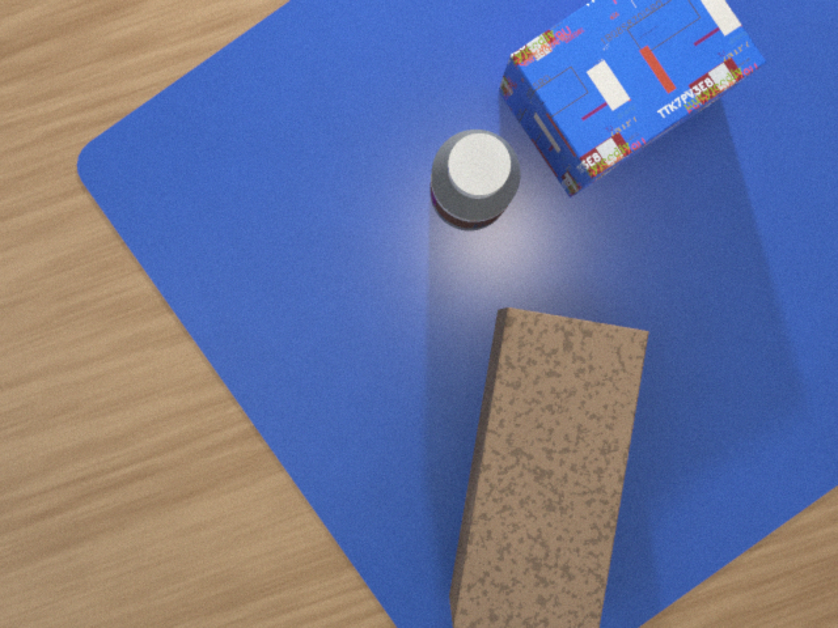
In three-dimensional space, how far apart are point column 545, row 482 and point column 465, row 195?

15.0 cm

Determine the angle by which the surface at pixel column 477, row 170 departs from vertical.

90°

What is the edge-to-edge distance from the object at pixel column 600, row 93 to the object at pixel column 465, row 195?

2.3 cm

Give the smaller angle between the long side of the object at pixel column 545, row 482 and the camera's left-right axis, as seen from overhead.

80°

